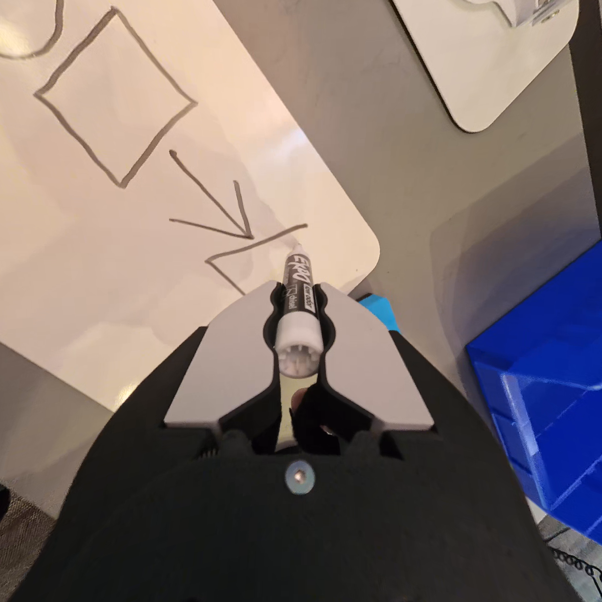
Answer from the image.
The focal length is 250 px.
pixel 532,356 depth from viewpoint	21cm
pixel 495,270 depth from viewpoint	26cm
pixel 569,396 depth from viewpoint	33cm
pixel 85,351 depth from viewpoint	16cm
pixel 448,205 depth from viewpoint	23cm
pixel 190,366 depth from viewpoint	8cm
